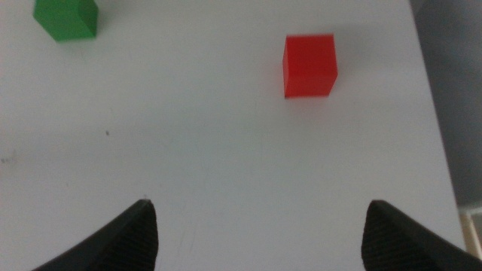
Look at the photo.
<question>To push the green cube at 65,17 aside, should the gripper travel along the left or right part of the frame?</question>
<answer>left</answer>
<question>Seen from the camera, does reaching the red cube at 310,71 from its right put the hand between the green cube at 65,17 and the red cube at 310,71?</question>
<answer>no</answer>
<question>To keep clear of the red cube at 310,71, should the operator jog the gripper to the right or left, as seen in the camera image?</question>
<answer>left</answer>
